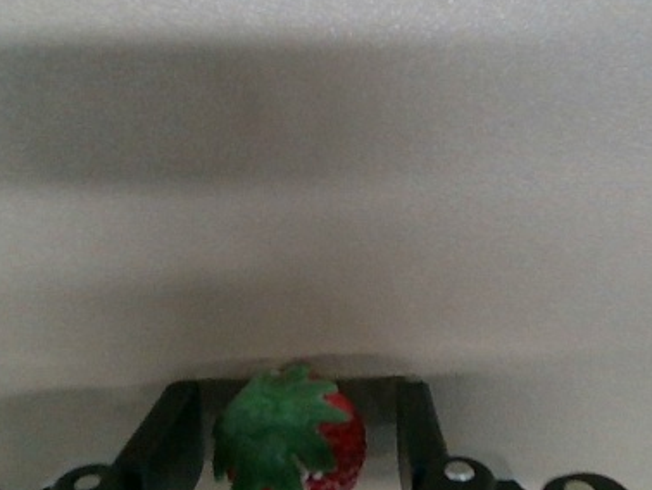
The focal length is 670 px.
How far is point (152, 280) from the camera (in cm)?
14.1
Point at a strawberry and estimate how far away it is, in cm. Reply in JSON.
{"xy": [288, 435], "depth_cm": 13.7}
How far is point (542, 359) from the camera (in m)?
0.153
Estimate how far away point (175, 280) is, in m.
0.142
